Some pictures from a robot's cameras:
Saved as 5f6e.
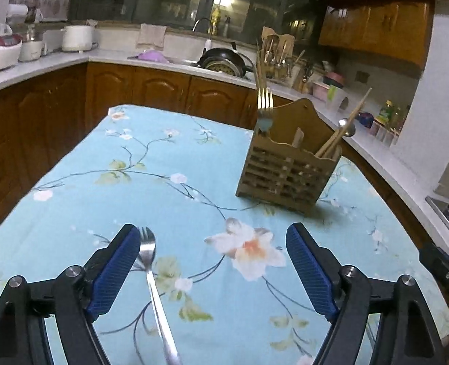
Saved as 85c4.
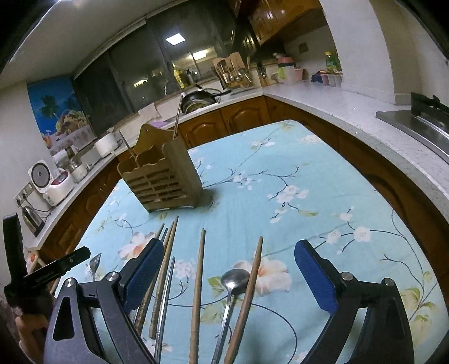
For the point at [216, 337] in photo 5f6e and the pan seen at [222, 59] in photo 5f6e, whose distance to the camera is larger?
the pan seen at [222, 59] in photo 5f6e
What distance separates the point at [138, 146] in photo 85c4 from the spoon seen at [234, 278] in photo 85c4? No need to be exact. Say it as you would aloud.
three hundred thirty-four millimetres
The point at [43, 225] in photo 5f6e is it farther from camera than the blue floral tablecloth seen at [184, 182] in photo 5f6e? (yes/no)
no
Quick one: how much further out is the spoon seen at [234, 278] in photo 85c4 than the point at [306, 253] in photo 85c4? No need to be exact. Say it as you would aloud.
one hundred one millimetres
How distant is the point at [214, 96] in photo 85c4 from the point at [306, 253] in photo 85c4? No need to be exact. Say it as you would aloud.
one thousand four hundred sixty-three millimetres
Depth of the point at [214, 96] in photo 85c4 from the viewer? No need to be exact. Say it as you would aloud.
one thousand two hundred eighty millimetres
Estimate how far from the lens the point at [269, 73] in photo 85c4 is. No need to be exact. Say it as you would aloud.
one thousand three hundred fifty-four millimetres
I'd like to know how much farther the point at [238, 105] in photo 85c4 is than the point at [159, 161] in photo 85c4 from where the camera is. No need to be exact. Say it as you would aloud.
eight hundred ninety-eight millimetres
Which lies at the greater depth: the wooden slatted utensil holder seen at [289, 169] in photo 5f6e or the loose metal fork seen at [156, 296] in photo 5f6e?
the wooden slatted utensil holder
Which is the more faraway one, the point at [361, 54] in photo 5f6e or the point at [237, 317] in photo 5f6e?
the point at [361, 54] in photo 5f6e
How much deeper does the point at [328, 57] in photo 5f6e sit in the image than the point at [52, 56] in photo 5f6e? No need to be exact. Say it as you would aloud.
seven hundred eighty-one millimetres
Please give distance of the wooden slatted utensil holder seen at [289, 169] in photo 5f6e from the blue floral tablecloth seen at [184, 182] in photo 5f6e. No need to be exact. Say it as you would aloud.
one hundred seventy-five millimetres
